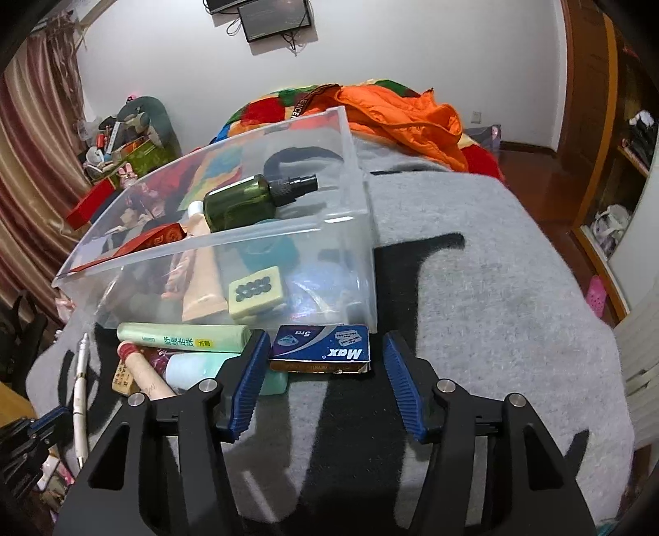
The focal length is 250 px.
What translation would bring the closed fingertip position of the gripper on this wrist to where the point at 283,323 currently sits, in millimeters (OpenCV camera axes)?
(-23, -10, 4)

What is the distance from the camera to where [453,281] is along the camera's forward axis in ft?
0.447

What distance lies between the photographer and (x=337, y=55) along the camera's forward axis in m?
1.139

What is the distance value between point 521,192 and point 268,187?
1625 mm

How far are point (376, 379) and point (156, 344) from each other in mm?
131

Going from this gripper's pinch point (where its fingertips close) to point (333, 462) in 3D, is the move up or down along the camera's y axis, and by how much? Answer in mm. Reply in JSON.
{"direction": "down", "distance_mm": 45}

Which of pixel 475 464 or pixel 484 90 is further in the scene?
pixel 484 90

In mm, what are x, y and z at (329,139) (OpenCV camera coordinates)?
(5, -117, 201)

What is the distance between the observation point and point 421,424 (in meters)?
0.062

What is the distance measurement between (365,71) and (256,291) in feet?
5.661

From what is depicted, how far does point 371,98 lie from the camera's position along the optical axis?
0.380 m

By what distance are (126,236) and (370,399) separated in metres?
0.286

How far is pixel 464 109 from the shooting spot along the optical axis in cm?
132.4

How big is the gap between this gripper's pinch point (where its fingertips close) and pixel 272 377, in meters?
0.033

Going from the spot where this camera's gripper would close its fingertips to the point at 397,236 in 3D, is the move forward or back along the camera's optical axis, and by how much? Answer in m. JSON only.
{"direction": "forward", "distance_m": 0.039}

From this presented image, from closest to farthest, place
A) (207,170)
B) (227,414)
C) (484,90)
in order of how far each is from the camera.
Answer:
(227,414) → (207,170) → (484,90)

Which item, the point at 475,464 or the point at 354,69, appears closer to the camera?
the point at 475,464

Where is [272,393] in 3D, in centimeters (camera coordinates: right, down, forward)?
(-2.5, 5.9, 11.4)

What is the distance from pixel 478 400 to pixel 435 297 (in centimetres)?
7.5

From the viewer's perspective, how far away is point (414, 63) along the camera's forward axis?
3.716ft

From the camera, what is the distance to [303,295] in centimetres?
11.2

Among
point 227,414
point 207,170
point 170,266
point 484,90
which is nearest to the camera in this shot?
point 227,414

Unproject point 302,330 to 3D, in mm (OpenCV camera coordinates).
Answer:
(-11, 29, 127)

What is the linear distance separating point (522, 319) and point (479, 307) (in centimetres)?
2.9

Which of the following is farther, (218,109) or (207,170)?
(218,109)

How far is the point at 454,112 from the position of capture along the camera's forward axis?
1.246 ft

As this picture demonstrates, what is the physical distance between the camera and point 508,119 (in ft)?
4.233
